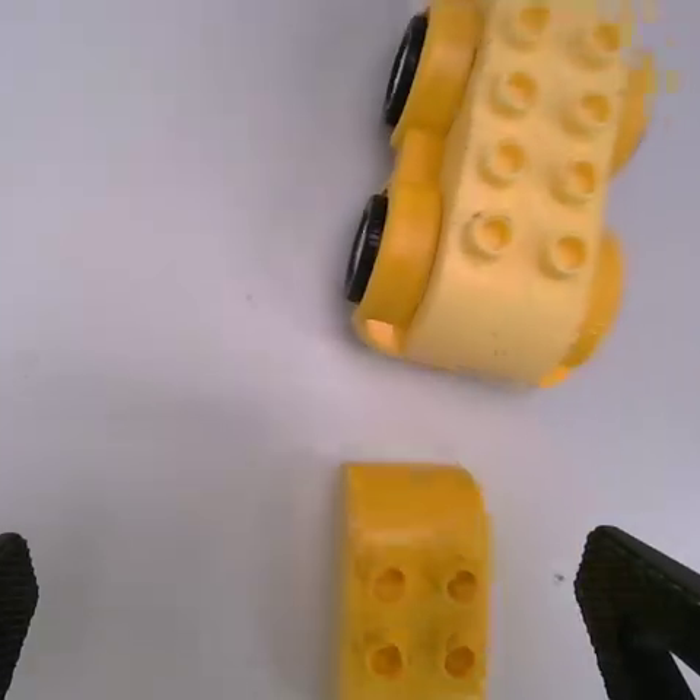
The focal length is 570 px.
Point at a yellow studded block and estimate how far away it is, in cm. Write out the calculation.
Location: (495, 280)
Endpoints: (397, 157), (605, 203)
Span in the image = √((605 - 397)² + (203 - 157)²) = 213 px
Actual span ≈ 4.6 cm
Depth = focal length · actual span / span in the image = 570 · 4.6 / 213 = 12.3 cm
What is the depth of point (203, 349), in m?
0.146
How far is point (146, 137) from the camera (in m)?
0.150
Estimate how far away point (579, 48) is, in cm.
11.9
